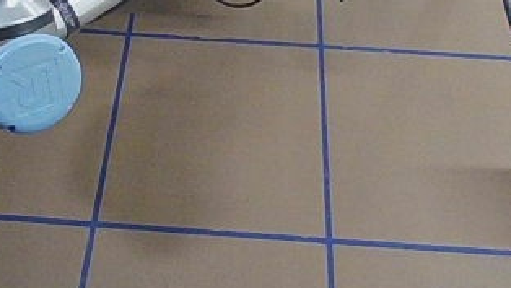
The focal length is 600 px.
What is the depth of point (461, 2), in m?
1.305
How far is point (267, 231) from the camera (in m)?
1.011
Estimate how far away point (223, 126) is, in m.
1.129
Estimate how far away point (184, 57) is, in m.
1.218
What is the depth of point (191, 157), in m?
1.090
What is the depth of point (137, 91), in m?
1.173
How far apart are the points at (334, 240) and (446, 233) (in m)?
0.192
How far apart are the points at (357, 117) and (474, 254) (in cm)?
30.1
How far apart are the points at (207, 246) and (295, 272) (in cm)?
14.9
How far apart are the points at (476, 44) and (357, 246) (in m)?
0.515
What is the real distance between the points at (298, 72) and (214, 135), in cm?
21.9
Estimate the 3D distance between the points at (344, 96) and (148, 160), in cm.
39.6
